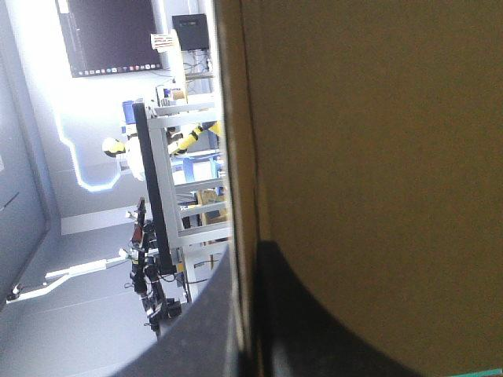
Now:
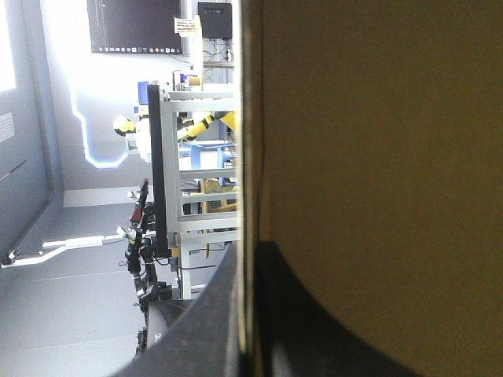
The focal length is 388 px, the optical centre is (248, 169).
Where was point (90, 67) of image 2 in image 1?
[73, 92]
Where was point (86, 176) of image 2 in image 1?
[81, 201]
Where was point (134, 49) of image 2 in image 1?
[114, 70]
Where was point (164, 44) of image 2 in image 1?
[144, 61]
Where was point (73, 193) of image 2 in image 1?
[70, 220]
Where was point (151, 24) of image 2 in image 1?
[128, 43]
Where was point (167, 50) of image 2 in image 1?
[147, 67]
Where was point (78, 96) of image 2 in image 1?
[64, 122]
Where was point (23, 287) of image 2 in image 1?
[30, 321]
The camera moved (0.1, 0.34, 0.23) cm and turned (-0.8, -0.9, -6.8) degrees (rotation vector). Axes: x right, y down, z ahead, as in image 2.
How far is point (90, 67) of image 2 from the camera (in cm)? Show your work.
In image 1: (73, 92)
Lens distortion: small
With the camera's turn undone = (73, 92) rotated by (0.8, 0.9, 6.8) degrees = (90, 67)
Shift in x = 90 - 90 = 0 px, too small to triangulate
Depth by eye ~ 468.2 cm
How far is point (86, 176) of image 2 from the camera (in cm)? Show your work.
In image 1: (81, 201)
Lens distortion: small
With the camera's turn undone = (81, 201) rotated by (0.8, 0.9, 6.8) degrees = (86, 176)
Shift in x = 86 - 86 = 0 px, too small to triangulate
Depth by eye ~ 507.3 cm
